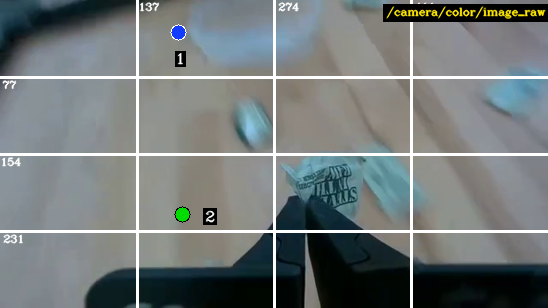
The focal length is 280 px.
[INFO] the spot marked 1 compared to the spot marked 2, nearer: The spot marked 2.
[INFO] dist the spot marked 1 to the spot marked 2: 29.2 centimeters.
